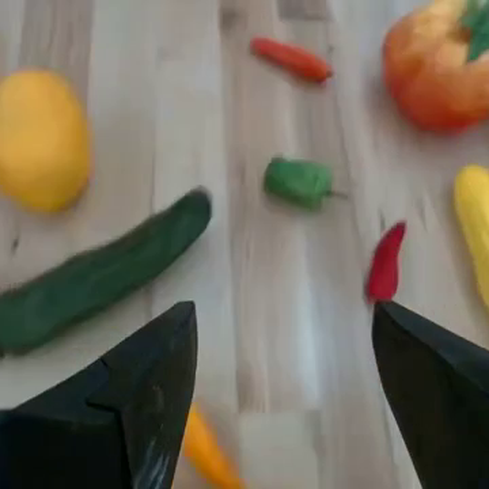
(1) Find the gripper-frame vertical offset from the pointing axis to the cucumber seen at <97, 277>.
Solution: 3 centimetres down
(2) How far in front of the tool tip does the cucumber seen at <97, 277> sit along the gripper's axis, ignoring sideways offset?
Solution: 10 centimetres
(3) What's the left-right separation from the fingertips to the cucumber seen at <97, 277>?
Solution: 8 centimetres to the left
